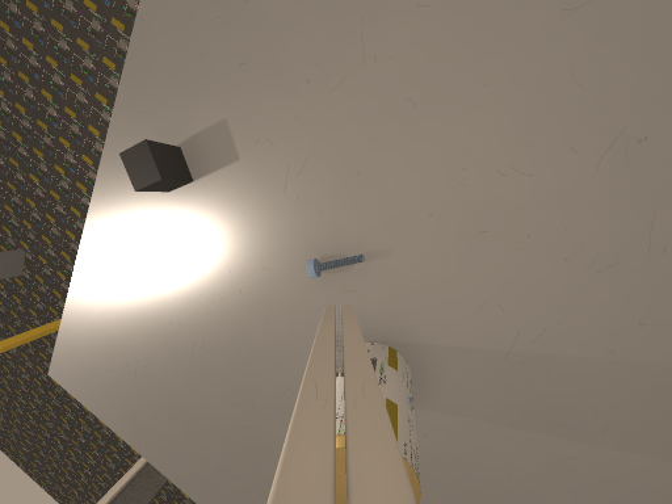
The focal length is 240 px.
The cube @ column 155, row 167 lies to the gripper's left.
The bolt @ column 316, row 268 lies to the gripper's left.
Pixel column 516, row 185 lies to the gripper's right.
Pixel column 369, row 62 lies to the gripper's right.
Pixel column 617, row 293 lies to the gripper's right.
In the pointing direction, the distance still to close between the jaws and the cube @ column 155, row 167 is 14 cm.
